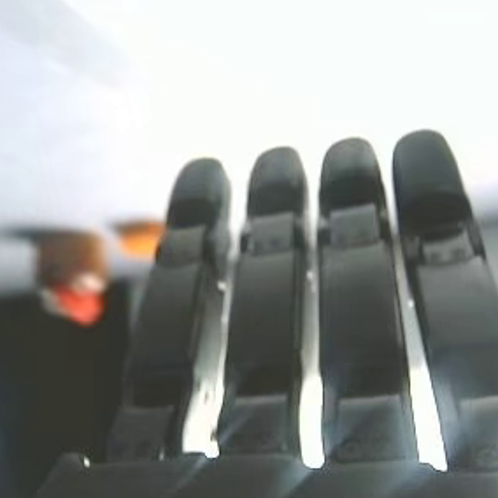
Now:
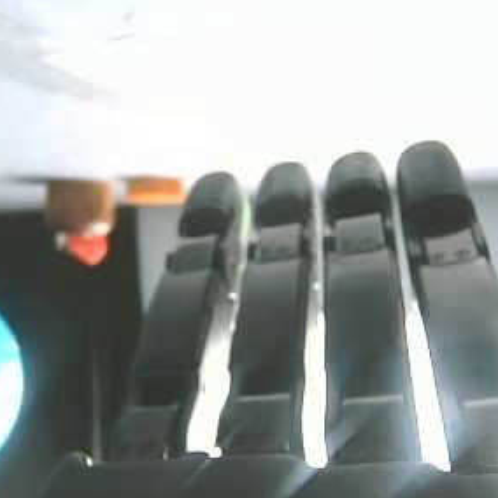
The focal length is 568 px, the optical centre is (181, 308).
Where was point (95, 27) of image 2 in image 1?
out of view
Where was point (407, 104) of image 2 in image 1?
[405, 64]
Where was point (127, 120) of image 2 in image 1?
[97, 106]
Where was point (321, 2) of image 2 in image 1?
out of view
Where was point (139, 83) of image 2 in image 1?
[92, 29]
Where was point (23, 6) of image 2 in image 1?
out of view
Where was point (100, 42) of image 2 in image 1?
out of view
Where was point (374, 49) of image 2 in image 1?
out of view
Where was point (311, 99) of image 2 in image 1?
[291, 55]
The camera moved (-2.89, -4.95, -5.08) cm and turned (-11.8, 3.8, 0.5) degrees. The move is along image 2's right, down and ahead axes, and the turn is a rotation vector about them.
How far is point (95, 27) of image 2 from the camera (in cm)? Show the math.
Same point in image 1: out of view, so can't triangulate
Depth ~ 17.6 cm
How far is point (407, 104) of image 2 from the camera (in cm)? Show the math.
Same point in image 1: (405, 64)
Lens distortion: small
Corrected for the turn = (405, 64) rotated by (11.8, -3.8, -0.5) degrees = (384, -84)
Parallax in y = -84 - 104 = -188 px
Pixels from centre = -84 - 308 = -392 px
Depth = (focal length * move down - pixels from centre * move ahead) / parallax = (568 * (-4.95) - (-392) * (-5.08)) / (-188) = (-2811.6 - 1991.36) / (-188) = -4802.96 / (-188) = 25.5 cm
